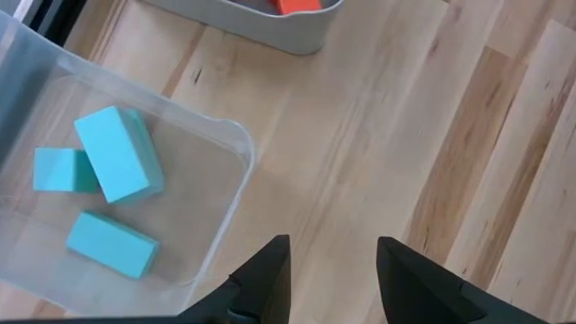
(1) How broad is the light blue block seen at x=108, y=242 in m? Answer in JSON.
Solution: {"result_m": 0.032}
(2) How long would the light blue block seen at x=108, y=242 be if I held it up to a ruler in m? Answer in JSON.
Solution: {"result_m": 0.063}
